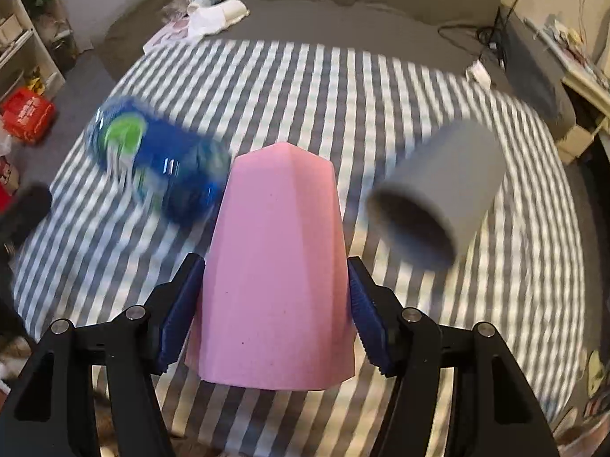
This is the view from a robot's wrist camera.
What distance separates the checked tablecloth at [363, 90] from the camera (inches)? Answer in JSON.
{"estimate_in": 10.0}
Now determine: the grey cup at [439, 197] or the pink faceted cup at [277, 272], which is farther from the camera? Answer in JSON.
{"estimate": "grey cup"}
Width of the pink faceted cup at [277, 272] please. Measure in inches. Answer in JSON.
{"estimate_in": 2.2}
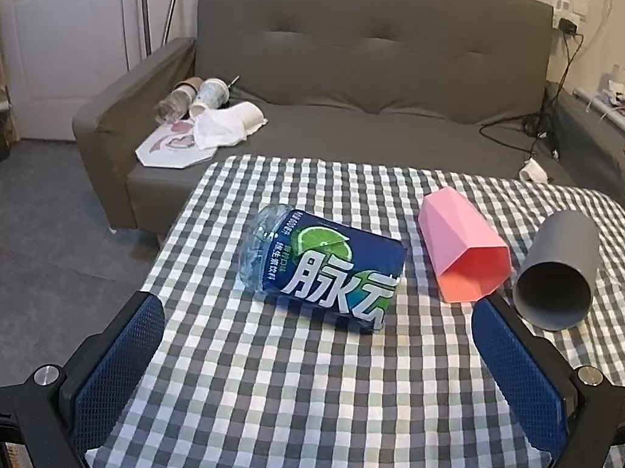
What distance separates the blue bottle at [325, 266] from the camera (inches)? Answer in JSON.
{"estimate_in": 9.5}
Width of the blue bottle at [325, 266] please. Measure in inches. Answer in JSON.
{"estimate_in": 2.4}
